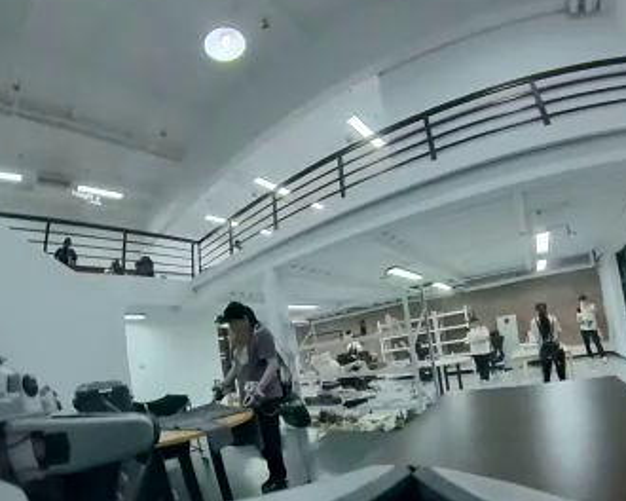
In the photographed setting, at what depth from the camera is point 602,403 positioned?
20.84 inches

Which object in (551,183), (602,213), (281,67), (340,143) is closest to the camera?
(551,183)

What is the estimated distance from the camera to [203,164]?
20.963 feet

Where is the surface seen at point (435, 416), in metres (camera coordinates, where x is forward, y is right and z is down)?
(0.915, 0.448, 0.642)

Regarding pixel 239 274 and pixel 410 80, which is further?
pixel 239 274

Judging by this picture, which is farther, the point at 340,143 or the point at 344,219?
the point at 340,143

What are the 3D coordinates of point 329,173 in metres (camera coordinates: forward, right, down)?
(4.095, 0.194, -1.060)

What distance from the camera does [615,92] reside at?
1876 millimetres

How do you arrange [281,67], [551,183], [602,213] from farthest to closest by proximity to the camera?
[281,67], [602,213], [551,183]

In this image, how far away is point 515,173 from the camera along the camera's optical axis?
230.8 centimetres

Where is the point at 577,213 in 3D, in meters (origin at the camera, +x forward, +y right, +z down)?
(3.282, 3.951, -0.835)

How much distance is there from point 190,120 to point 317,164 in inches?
127.54

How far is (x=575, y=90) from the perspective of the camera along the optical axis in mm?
2181

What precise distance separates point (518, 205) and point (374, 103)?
3.777 m

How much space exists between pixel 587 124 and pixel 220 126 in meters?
5.804

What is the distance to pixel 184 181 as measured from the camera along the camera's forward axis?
6891mm

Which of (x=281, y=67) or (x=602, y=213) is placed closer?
(x=602, y=213)

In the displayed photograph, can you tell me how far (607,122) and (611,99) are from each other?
607 millimetres

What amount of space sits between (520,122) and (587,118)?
2.248 ft

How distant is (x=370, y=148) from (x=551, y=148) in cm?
224.4

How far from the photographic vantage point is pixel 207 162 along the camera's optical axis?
6.298 meters

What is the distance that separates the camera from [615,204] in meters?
2.845

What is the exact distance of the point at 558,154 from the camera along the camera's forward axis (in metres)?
2.053
